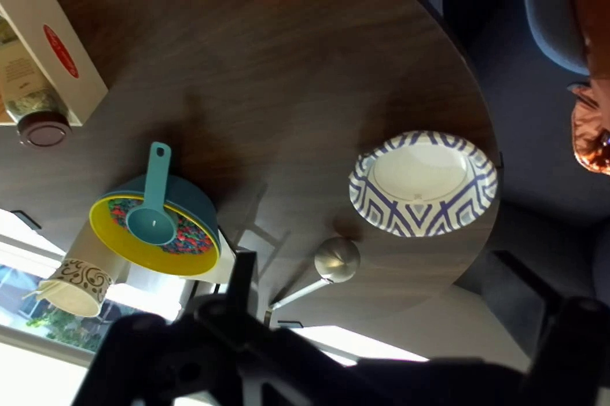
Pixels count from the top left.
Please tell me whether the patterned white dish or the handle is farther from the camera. the handle
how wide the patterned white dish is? 6 in
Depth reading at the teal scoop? 19 in
